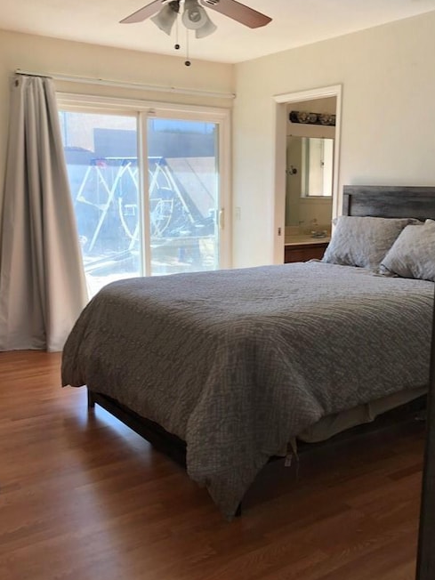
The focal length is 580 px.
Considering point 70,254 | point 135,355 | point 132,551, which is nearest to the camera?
point 132,551

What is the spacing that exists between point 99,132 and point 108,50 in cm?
67

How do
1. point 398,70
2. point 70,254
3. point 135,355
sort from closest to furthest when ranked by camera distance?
point 135,355 < point 398,70 < point 70,254

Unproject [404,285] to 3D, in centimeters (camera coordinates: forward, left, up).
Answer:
(319, -104, 2)

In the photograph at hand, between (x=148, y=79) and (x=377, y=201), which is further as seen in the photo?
(x=148, y=79)

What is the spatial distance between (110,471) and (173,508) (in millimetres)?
459

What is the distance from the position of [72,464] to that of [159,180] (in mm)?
3241

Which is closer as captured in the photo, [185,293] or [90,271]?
[185,293]

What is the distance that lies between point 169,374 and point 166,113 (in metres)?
3.43

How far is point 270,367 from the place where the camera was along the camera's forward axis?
2.28 meters

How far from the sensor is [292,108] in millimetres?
5827

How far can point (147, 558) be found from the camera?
6.75ft

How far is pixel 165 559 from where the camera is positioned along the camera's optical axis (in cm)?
204

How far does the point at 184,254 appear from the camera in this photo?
18.6ft

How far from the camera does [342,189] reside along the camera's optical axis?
4.59 meters

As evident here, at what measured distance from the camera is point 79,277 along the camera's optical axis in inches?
190

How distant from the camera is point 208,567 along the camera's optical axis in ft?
6.57

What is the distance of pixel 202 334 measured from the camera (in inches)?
95.8

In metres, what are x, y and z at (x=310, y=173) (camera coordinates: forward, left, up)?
(6.15, -0.99, 1.25)

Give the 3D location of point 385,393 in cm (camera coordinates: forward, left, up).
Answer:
(262, -77, -48)

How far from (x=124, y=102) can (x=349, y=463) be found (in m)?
3.65

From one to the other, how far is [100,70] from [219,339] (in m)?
3.41

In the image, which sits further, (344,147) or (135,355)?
(344,147)
